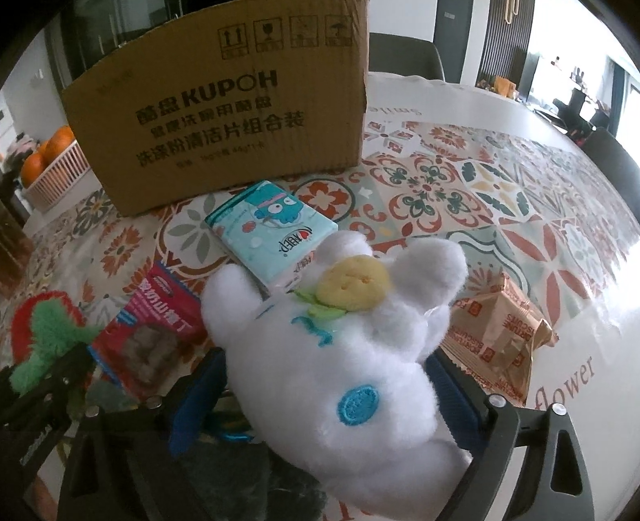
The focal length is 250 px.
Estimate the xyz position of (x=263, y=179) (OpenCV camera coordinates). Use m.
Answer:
(-0.046, -0.067, 0.196)

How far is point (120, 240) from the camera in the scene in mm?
179

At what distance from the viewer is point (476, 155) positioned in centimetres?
23.6

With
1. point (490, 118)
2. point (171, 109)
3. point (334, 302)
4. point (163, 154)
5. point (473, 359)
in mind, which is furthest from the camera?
point (490, 118)

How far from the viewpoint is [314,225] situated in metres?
0.134

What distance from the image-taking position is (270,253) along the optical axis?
12.5cm

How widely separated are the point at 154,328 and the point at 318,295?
9.9 cm

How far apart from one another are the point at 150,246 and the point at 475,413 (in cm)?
22.5

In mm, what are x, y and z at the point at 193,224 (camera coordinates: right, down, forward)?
(-100, -30, 180)

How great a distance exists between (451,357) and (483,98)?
2.105 feet

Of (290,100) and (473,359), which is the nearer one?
(473,359)

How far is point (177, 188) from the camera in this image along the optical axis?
181 mm

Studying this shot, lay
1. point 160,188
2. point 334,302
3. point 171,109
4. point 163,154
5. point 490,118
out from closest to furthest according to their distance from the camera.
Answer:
point 334,302, point 171,109, point 163,154, point 160,188, point 490,118

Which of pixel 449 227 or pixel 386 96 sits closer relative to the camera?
pixel 449 227

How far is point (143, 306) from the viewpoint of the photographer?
0.113 meters

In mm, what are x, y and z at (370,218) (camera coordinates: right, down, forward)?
(35, -30, 174)

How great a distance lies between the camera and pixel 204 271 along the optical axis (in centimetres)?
15.4

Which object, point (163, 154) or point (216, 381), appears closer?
point (216, 381)

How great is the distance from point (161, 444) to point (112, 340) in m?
0.093

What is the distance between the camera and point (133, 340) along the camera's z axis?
10.5 cm

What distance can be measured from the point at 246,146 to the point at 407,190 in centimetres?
13.1

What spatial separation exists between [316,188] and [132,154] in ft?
0.502

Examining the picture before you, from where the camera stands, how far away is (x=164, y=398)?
0.064 metres
